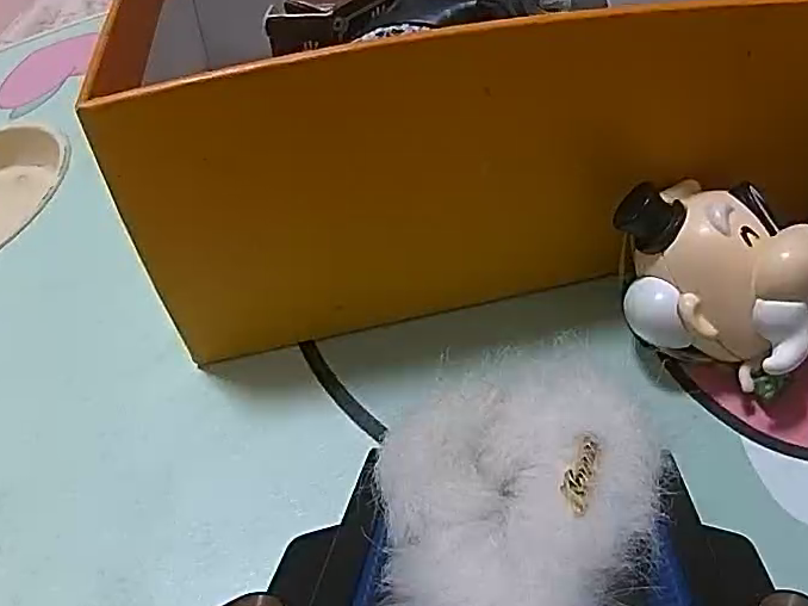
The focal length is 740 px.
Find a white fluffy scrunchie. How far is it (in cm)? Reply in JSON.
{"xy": [514, 524], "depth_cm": 10.4}
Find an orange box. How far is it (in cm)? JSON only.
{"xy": [805, 13], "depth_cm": 13.0}
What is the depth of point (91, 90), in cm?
11.0
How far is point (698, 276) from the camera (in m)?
0.135
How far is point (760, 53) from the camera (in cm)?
13.4
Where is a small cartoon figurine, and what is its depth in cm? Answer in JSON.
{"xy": [726, 282], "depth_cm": 13.3}
